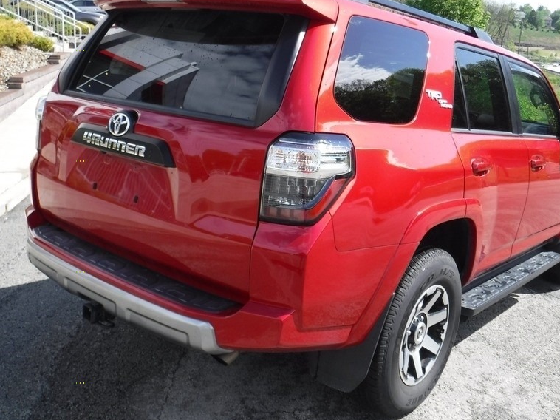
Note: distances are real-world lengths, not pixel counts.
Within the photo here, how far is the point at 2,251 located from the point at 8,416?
98.7 inches

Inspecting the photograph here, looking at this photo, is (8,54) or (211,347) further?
(8,54)

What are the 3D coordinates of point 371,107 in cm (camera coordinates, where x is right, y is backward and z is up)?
(40, -260, 45)

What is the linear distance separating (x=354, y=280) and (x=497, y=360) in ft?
5.90

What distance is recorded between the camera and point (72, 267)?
276 cm

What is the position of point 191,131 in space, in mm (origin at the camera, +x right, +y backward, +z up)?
(-361, -2476, 320)

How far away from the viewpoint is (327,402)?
3.17 meters

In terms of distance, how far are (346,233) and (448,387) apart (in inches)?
60.6

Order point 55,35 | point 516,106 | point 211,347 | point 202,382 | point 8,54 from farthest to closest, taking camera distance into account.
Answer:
point 55,35 → point 8,54 → point 516,106 → point 202,382 → point 211,347

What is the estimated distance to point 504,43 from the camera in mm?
77550

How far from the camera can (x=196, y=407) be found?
304 cm

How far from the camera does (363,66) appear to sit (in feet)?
8.50

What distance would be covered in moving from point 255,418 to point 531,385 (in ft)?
5.45

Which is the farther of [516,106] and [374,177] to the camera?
[516,106]

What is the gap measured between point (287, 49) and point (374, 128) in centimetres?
51

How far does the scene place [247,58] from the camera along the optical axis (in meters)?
2.50

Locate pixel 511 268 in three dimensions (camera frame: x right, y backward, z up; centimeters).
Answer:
(163, -418, -41)

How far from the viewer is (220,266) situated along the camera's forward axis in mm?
2440

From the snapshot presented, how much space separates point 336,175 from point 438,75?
1058mm

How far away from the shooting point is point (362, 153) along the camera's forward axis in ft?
8.02

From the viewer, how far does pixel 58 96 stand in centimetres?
317

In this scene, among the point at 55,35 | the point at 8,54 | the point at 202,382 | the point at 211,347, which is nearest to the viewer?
the point at 211,347
